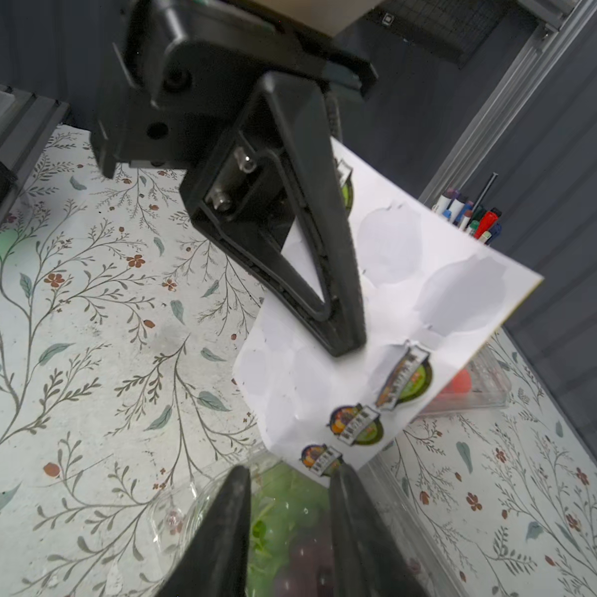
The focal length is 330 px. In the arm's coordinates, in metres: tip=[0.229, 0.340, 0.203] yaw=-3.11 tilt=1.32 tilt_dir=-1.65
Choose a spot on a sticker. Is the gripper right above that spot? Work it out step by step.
Sticker: pixel (355, 426)
Spot straight below the gripper: (182, 595)
Gap right in the picture ≈ 0.017 m
Gap up in the picture ≈ 0.016 m
Picture right, in the arm's axes = (cos(yaw), sin(yaw)) = (cos(-3.11), sin(-3.11)) = (-1.000, -0.032)
Picture up, in the arm's axes = (-sin(yaw), cos(yaw)) = (0.032, -1.000)
Move = gap right · picture right + gap up · picture up = 0.017 · (-1.000, -0.032) + 0.016 · (0.032, -1.000) = (-0.016, -0.017) m
Target = tip + move = (0.229, 0.340) + (-0.016, -0.017) = (0.213, 0.323) m
Length of the move = √((-0.016)² + (-0.017)²) = 0.023 m
Lined up (within 0.02 m)? 0.023 ≥ 0.02, so no
